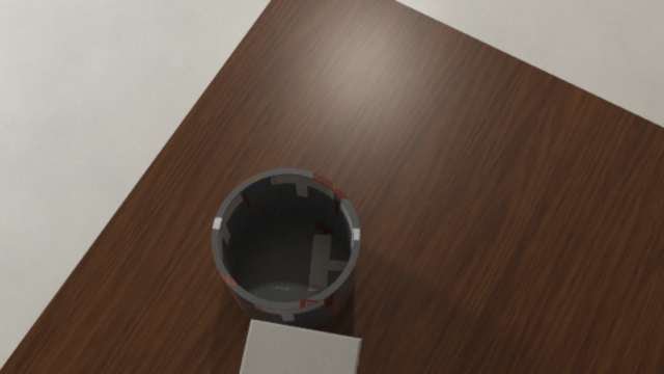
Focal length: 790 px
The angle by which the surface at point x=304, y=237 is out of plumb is 90 deg.
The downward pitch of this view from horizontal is 67 deg.
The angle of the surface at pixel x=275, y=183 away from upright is 2 deg.
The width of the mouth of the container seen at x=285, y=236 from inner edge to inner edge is 5.3 centimeters.
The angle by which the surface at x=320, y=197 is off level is 88 deg.
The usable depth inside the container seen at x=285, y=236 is 4.4 centimeters.
